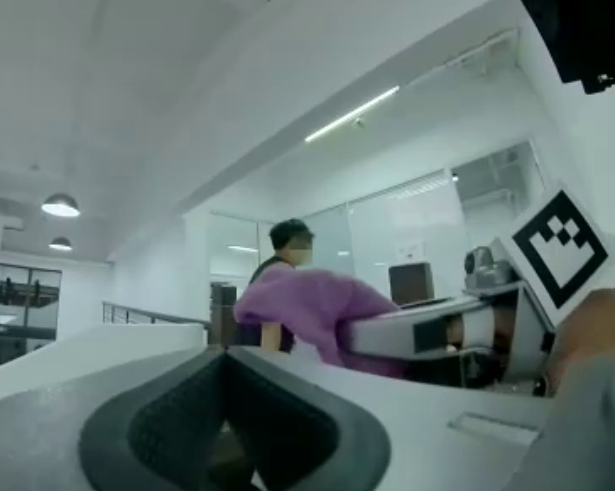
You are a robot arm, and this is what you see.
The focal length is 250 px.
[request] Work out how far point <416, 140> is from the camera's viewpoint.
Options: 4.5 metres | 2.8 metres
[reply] 2.8 metres
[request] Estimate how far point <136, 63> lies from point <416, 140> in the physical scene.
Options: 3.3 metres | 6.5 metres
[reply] 3.3 metres
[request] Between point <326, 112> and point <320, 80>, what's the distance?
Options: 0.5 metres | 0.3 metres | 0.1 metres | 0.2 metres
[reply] 0.2 metres
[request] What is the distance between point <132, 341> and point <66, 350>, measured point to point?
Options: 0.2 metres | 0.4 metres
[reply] 0.4 metres
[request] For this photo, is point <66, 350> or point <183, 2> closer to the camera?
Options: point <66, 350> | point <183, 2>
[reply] point <66, 350>
